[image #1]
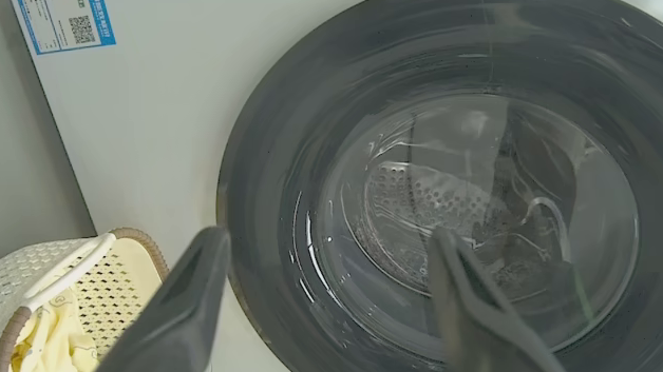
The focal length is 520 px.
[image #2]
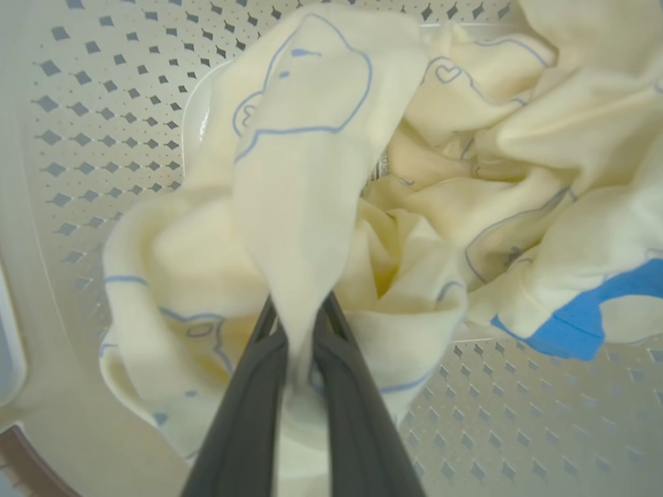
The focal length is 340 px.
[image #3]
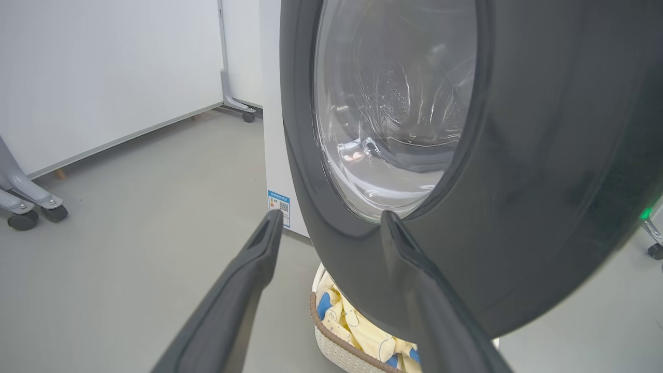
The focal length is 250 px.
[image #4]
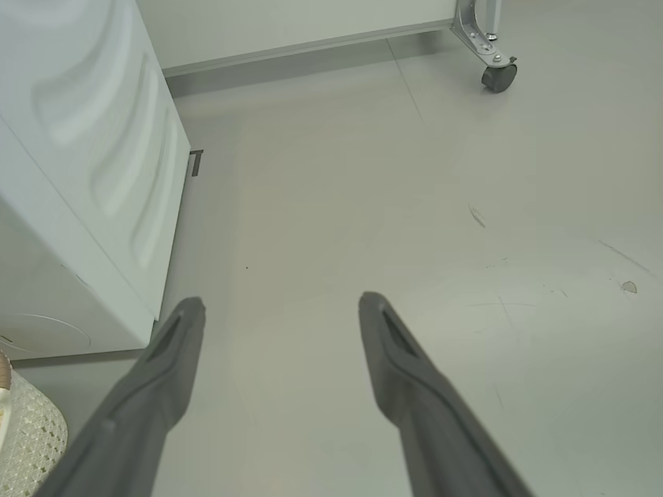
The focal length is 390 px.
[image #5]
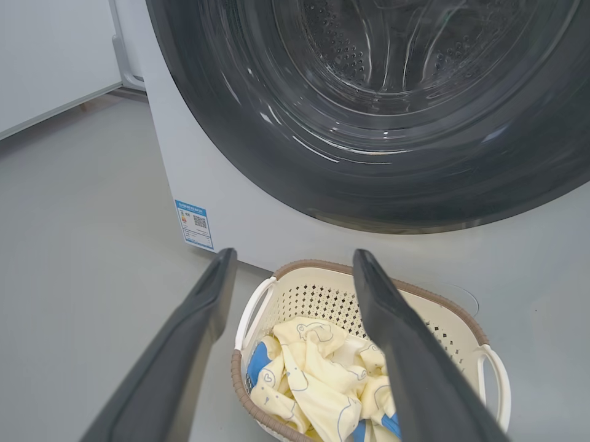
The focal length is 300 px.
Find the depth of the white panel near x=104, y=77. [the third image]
About 31.6 in.
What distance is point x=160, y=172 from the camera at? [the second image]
About 6.4 in.
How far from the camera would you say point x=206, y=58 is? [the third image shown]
About 45.4 in.
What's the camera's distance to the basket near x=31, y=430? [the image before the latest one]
About 13.6 in.
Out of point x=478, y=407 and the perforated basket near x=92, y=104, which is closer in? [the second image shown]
The perforated basket near x=92, y=104.
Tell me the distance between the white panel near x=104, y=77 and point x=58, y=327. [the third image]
About 28.8 in.
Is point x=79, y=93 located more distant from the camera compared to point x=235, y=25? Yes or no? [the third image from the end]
No.
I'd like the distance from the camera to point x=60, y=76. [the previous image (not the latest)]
About 13.3 in.
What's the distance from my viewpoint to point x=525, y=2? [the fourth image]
About 41.6 in.
